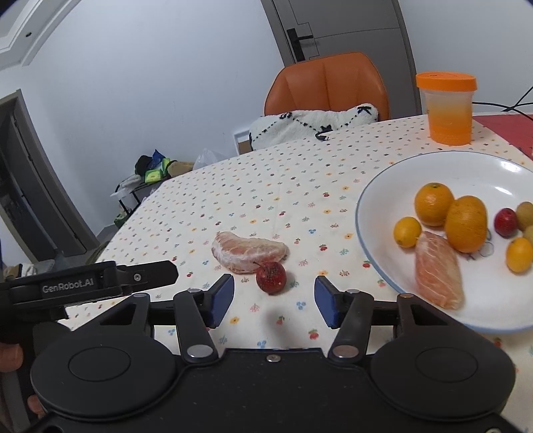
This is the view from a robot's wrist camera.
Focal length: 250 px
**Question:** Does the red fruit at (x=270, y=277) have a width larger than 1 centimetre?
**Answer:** yes

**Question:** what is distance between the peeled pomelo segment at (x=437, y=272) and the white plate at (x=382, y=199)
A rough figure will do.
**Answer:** My estimate is 10 centimetres.

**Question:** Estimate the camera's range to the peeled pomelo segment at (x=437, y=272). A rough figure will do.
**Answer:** Roughly 12 centimetres from the viewpoint.

